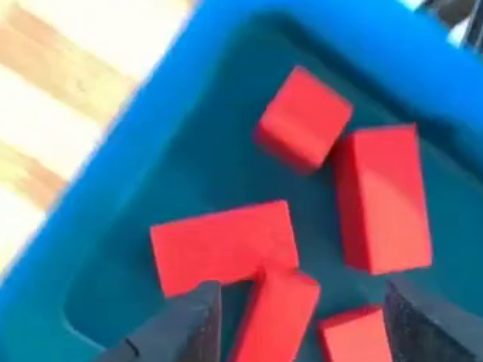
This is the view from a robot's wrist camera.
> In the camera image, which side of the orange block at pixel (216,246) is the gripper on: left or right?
right
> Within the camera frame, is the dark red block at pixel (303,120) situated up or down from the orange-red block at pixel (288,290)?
up
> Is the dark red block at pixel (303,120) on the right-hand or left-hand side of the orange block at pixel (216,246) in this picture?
right
